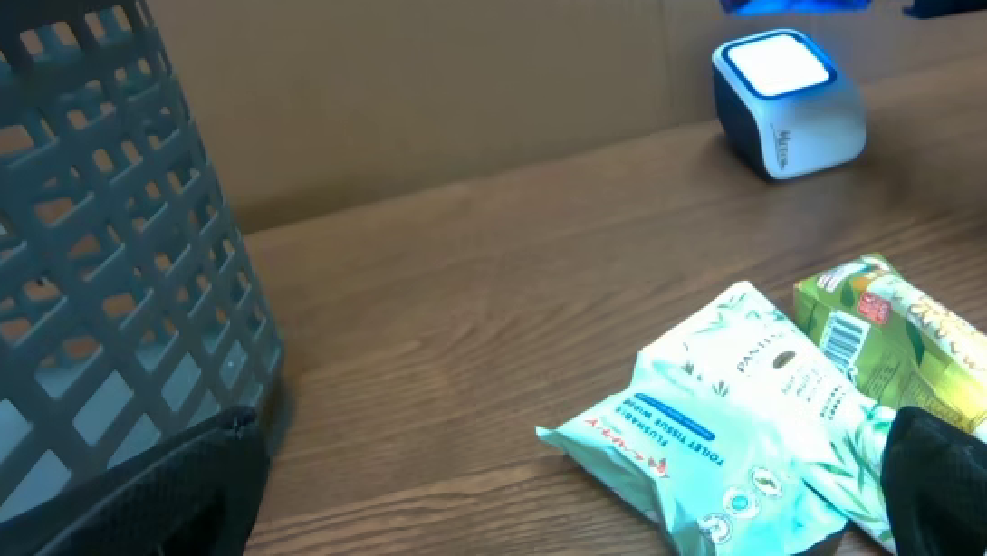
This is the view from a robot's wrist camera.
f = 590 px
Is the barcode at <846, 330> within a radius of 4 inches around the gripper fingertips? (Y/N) N
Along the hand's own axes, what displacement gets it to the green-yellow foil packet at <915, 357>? right: 5.9 inches, down: 3.4 inches, forward: 5.1 inches
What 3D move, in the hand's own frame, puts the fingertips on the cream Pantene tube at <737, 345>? right: 3.4 inches, down: 4.2 inches, forward: 6.6 inches
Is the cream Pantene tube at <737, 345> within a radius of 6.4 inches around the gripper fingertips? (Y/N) N
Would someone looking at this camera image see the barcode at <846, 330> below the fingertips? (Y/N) N
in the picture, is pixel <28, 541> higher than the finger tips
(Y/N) N
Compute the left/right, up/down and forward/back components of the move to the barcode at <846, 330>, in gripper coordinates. right: 5.4 inches, down: 3.8 inches, forward: 6.5 inches
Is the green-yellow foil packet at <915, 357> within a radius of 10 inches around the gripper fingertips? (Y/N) Y
